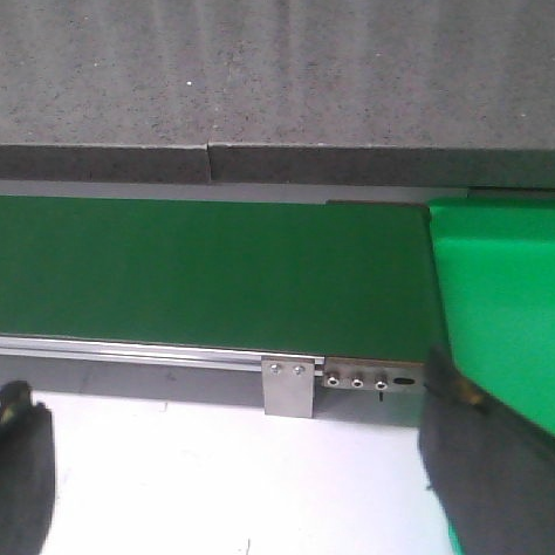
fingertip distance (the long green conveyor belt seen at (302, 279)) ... 296mm
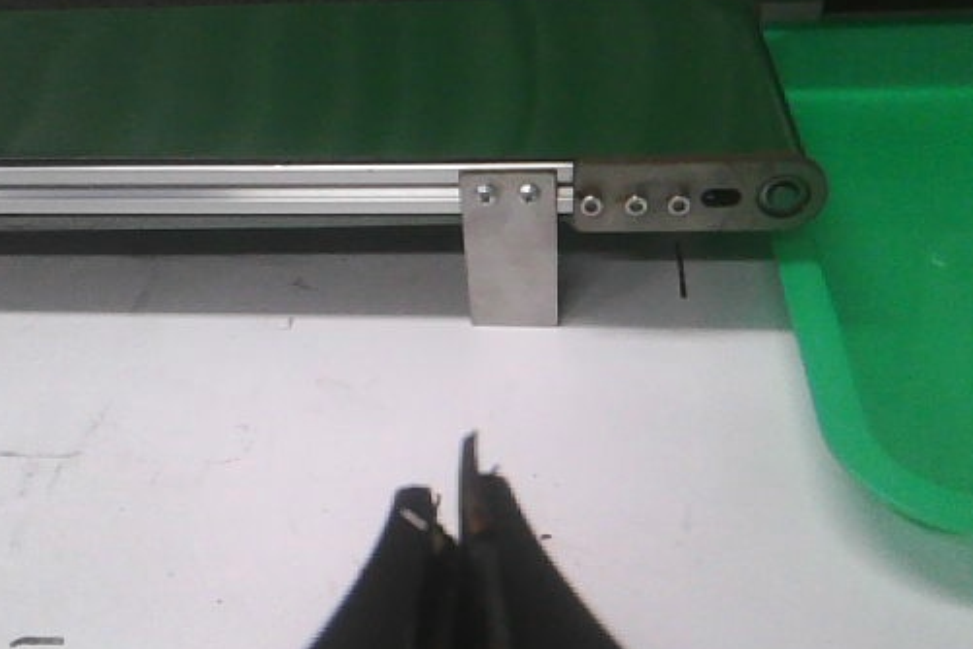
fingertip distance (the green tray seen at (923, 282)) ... 308mm
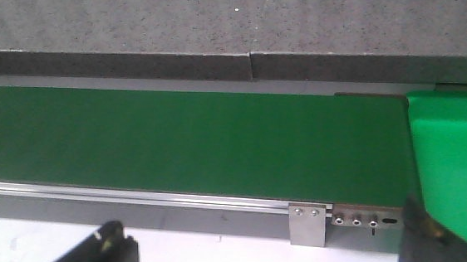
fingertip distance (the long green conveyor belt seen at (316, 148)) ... 296mm
